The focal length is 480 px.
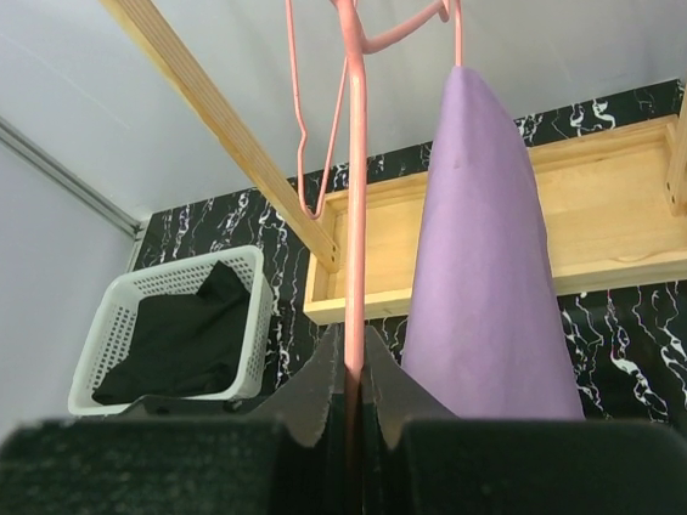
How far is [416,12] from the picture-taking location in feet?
2.29

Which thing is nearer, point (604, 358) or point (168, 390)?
point (604, 358)

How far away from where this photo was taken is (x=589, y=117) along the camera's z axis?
2.570 feet

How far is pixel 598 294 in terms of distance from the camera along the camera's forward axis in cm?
62.2

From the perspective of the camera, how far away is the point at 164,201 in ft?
3.69

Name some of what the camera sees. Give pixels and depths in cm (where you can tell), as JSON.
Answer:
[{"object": "thin pink wire", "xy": [355, 158]}, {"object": "purple trousers", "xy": [488, 279], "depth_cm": 21.0}]

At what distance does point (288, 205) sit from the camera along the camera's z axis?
694mm

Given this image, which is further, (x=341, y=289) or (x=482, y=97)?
(x=341, y=289)

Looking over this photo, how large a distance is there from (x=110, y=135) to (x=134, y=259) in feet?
0.95

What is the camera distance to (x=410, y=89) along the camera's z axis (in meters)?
0.81

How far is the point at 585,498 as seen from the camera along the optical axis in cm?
2.9

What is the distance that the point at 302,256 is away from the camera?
88.4cm

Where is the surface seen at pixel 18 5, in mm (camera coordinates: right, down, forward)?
(-487, -378, 736)

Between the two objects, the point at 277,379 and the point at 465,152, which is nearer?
the point at 465,152

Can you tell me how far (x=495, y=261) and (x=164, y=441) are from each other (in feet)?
0.66

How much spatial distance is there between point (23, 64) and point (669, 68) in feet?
3.48

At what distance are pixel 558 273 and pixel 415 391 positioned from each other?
0.58 meters

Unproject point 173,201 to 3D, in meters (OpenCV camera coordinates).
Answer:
(-0.395, -0.131, 1.122)
